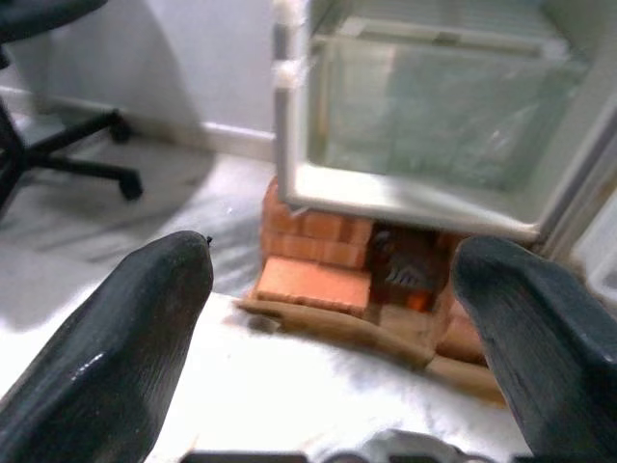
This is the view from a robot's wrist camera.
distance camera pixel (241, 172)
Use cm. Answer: 114.7
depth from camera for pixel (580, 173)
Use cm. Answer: 54.6
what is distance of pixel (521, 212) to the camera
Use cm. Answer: 66.6
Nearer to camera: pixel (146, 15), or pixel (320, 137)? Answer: pixel (320, 137)
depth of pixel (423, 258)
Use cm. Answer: 92.1
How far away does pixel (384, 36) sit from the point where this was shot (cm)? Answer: 56.7
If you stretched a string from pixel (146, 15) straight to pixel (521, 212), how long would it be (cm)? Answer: 99.6
